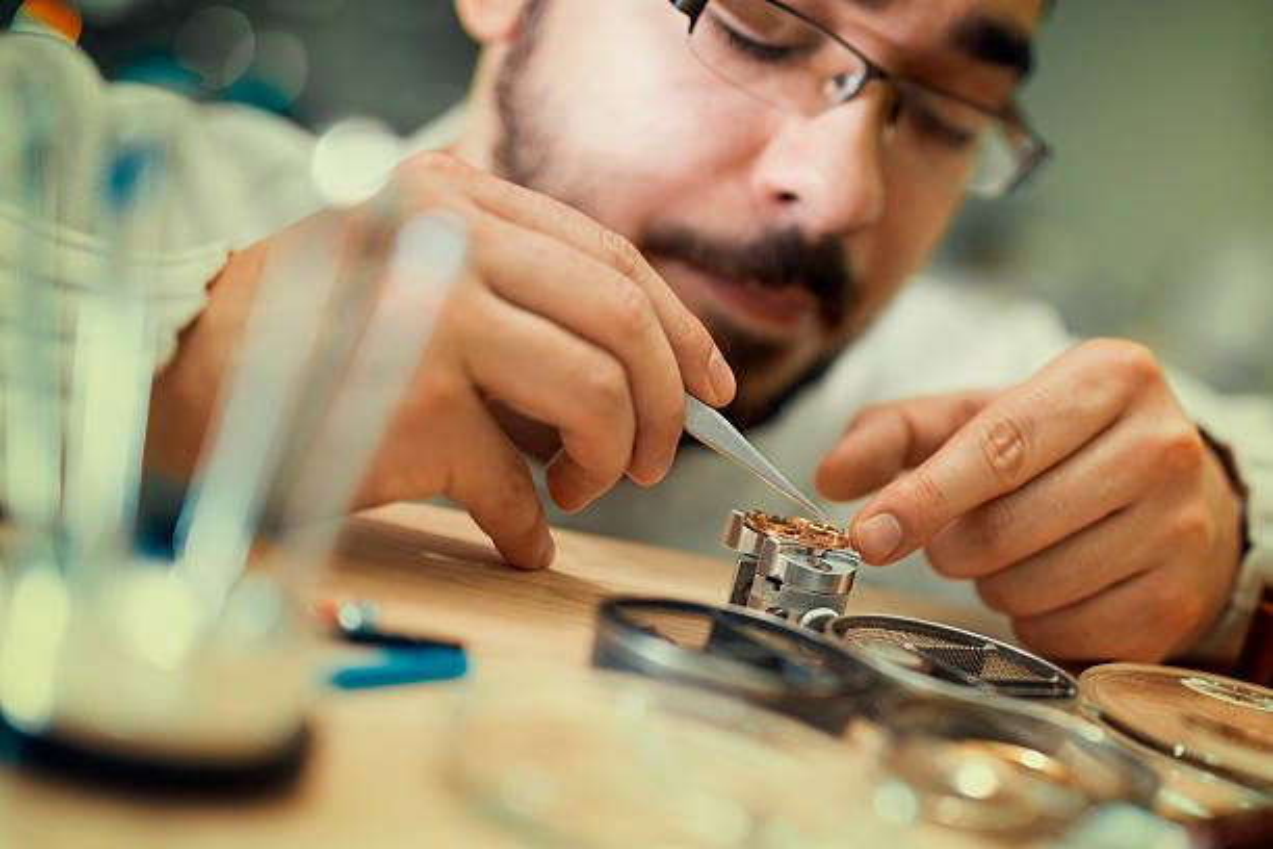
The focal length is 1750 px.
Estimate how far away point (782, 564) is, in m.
0.377
